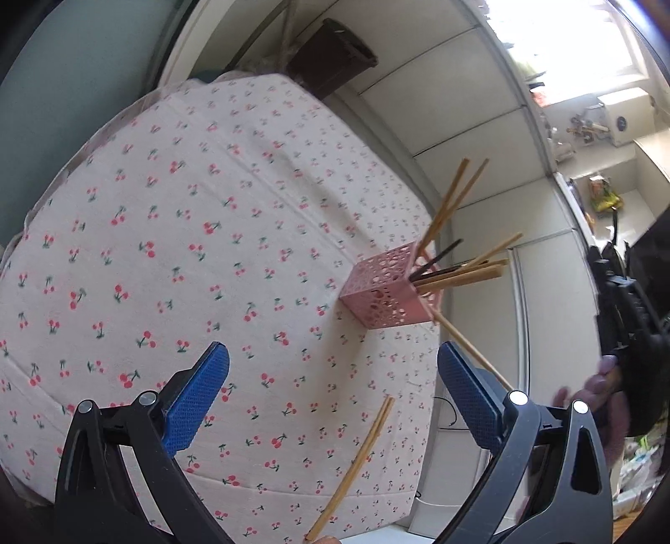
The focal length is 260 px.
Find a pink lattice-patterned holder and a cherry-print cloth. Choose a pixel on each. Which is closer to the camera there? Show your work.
Pink lattice-patterned holder: at (377, 291), depth ≈ 28.0 cm
Cherry-print cloth: at (222, 214), depth ≈ 23.5 cm
Compare the depths: 23.5 < 28.0
Closer: cherry-print cloth
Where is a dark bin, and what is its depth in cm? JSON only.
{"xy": [333, 55], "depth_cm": 60.6}
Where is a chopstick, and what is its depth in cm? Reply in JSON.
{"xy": [387, 405], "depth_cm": 33.2}
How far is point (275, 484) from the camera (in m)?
0.192
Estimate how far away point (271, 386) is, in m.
0.227
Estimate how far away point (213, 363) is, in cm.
9.1
